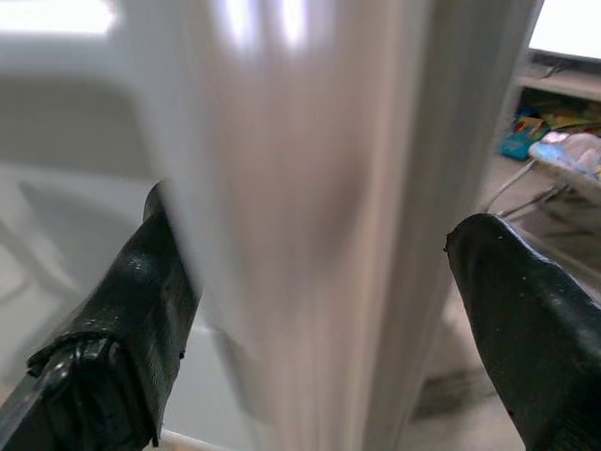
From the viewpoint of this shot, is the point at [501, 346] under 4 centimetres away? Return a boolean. False
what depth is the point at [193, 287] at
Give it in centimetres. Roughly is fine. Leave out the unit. 8
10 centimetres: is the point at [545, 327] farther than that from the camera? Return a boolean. False
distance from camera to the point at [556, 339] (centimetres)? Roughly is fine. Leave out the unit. 6
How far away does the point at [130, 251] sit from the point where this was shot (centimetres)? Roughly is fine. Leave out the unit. 7
